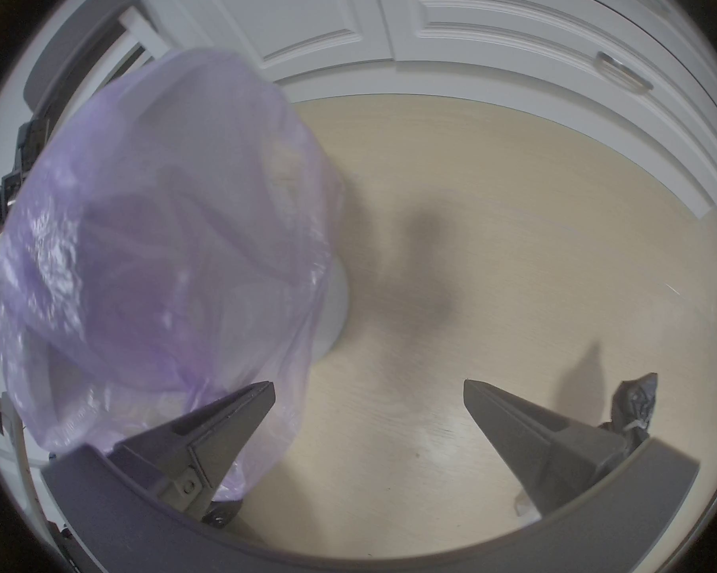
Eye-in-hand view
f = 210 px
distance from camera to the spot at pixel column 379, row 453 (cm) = 18.9
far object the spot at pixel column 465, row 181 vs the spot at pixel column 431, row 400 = spot at pixel column 465, row 181
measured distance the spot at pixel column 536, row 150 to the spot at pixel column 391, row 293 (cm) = 33.0
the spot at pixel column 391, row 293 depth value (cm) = 23.8
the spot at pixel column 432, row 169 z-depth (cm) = 26.5
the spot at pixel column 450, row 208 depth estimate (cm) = 24.2
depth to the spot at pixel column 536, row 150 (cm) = 22.0
